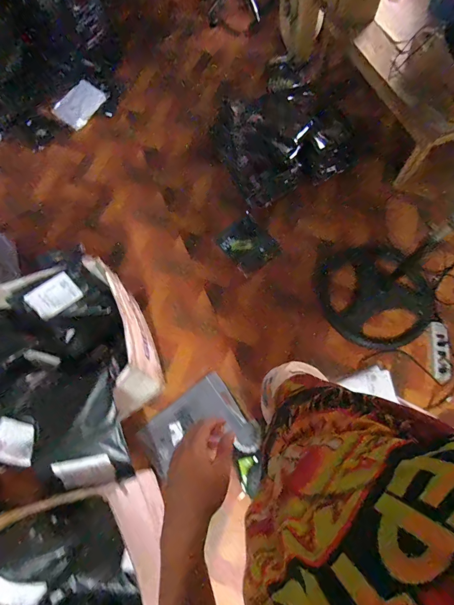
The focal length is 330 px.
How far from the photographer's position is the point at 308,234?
1498 mm

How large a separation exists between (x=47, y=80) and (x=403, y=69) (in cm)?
194.7

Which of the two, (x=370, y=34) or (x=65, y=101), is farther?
(x=65, y=101)

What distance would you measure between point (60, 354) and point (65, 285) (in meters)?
0.23

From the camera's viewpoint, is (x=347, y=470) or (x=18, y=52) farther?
(x=18, y=52)

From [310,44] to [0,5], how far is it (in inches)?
65.68

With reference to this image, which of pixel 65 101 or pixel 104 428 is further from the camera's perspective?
pixel 65 101

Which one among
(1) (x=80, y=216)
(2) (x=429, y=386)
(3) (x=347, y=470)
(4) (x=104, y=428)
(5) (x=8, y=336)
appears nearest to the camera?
(3) (x=347, y=470)

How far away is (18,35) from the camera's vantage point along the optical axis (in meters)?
1.81

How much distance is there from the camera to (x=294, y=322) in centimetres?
143.8

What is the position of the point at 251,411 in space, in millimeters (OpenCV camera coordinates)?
(99, 435, 1305)

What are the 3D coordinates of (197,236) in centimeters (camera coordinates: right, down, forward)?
(-14.1, -31.2, 153.7)

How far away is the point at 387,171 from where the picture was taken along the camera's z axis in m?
1.57

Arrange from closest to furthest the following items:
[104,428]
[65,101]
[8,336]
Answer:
[104,428] → [8,336] → [65,101]

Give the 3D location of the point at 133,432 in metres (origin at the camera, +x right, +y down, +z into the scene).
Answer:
(-0.357, 0.499, 1.253)

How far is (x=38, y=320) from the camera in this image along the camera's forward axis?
1086mm

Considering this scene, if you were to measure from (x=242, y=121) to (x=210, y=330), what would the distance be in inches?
42.67

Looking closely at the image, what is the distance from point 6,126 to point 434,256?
248.9 cm

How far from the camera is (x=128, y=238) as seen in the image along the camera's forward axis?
63.96 inches

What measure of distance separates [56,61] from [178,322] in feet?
5.85

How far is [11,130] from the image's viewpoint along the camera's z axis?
79.42 inches

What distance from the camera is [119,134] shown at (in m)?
1.91

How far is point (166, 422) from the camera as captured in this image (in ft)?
4.24
